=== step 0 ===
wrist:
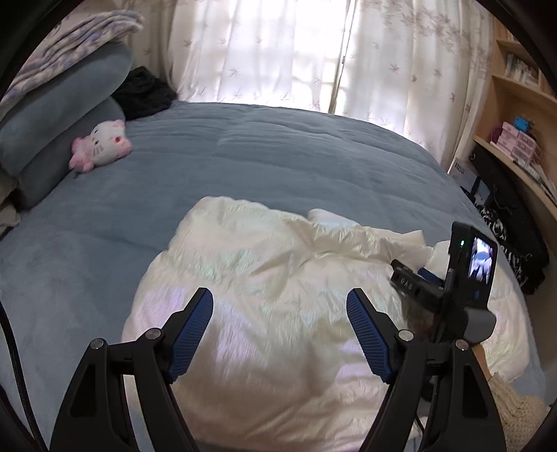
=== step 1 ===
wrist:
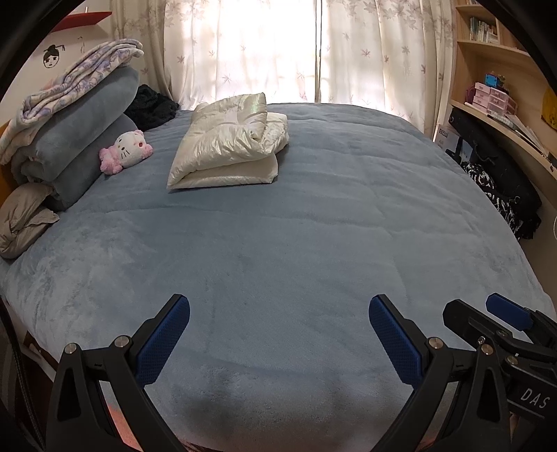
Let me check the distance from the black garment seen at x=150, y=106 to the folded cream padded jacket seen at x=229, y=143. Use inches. My estimate is 41.6 inches.
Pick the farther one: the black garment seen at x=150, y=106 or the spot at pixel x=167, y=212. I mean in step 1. The black garment seen at x=150, y=106 lies farther out.
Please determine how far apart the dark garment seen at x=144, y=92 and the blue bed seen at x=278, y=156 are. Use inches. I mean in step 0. approx 36.7 inches
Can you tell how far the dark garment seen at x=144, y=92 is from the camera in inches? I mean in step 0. About 30.7 inches from the camera.
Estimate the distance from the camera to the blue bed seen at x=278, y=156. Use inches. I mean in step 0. I'd say 22.1 inches.
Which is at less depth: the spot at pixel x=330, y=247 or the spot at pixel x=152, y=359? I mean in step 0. The nearer one is the spot at pixel x=152, y=359.
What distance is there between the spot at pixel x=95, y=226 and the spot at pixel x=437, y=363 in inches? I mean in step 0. 20.0 inches or so.
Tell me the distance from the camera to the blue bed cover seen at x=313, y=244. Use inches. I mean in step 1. Maybe 12.0 inches.
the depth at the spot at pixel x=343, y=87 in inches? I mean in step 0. Somewhere near 38.2 inches.
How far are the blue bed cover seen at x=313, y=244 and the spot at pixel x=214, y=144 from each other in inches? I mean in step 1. Looks like 11.9 inches.
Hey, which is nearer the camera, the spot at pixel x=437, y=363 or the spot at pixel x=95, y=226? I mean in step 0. The spot at pixel x=437, y=363, by the look of it.
